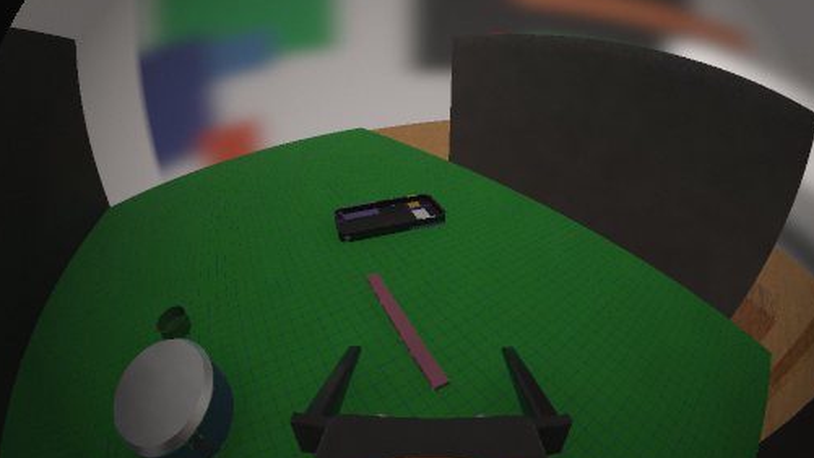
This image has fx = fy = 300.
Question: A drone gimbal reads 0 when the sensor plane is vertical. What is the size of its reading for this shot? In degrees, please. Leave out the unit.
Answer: 31

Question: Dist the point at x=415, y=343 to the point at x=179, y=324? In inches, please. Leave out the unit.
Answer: 7.4

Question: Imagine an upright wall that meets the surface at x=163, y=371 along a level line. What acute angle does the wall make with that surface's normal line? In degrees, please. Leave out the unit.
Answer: 0

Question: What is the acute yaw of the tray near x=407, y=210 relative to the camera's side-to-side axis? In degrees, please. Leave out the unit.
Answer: 18

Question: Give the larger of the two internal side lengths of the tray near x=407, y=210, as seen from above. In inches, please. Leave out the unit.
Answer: 4.4

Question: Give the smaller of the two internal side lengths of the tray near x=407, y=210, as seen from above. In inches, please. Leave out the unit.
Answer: 2.2

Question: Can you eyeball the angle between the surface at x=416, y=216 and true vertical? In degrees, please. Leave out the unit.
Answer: 84

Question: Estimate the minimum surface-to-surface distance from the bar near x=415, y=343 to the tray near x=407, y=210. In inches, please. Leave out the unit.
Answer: 2.5

